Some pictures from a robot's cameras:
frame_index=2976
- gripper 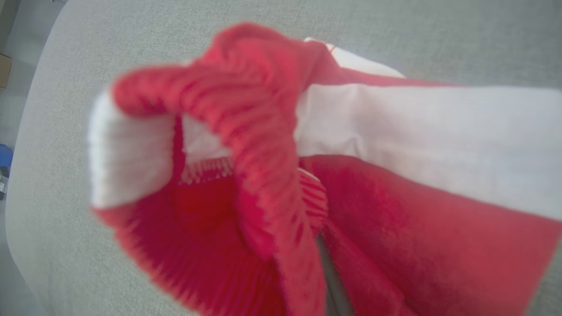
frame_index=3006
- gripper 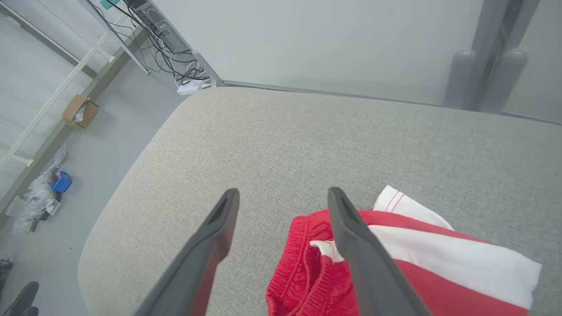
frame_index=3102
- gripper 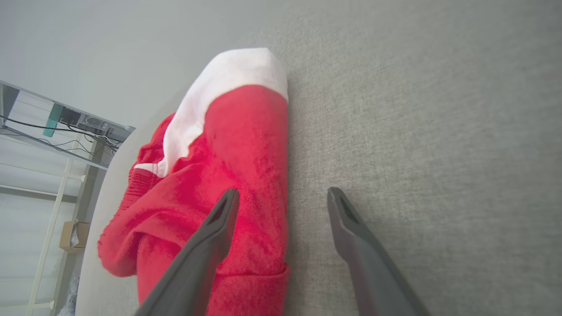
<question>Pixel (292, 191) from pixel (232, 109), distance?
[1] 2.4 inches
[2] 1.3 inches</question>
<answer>1</answer>
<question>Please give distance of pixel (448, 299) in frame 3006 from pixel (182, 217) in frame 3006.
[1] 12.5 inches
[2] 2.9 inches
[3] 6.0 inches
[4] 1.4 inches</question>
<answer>1</answer>
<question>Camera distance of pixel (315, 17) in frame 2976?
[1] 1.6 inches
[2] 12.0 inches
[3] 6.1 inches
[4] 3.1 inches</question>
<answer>3</answer>
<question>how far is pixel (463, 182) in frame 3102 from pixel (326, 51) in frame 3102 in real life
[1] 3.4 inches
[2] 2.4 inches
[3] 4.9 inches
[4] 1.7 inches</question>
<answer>3</answer>
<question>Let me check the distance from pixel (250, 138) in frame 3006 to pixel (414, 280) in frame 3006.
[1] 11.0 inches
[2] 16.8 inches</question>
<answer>1</answer>
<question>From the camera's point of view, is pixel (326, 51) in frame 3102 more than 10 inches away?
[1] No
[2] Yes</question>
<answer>1</answer>
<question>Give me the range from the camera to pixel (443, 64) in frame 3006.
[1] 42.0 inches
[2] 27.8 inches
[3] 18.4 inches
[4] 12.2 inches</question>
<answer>3</answer>
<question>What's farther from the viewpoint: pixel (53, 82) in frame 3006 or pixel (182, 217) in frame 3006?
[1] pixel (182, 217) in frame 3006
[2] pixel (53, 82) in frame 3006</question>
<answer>2</answer>
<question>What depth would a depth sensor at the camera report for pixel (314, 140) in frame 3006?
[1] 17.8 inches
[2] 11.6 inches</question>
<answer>2</answer>
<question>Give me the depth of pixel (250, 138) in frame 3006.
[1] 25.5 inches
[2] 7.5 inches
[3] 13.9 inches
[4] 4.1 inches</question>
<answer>3</answer>
